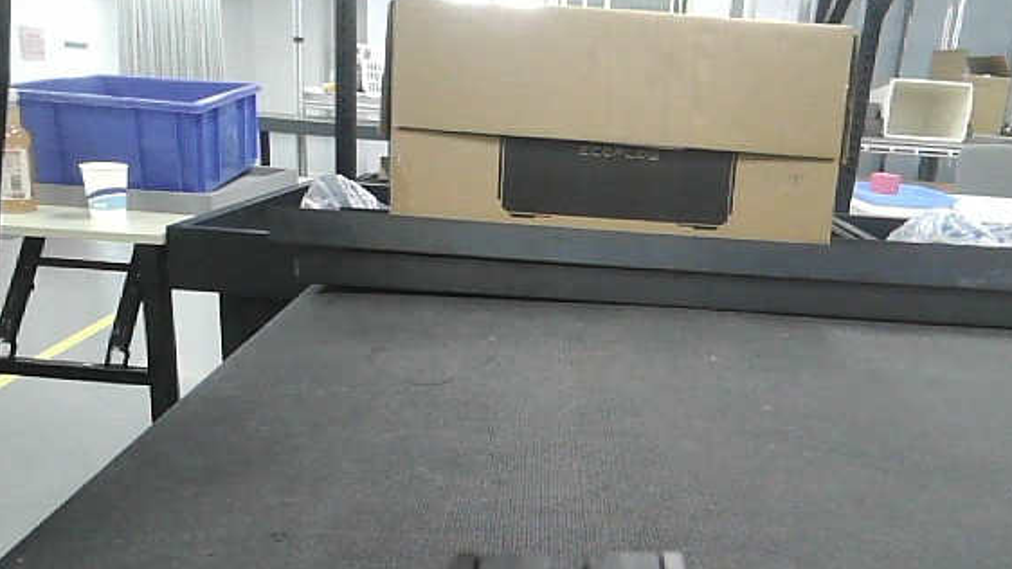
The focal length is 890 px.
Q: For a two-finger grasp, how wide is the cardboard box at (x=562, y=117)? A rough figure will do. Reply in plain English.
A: Maybe 22 centimetres.
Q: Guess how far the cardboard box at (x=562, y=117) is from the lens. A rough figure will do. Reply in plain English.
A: The depth is 90 centimetres.
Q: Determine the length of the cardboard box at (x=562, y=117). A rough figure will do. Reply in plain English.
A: Somewhere around 46 centimetres.
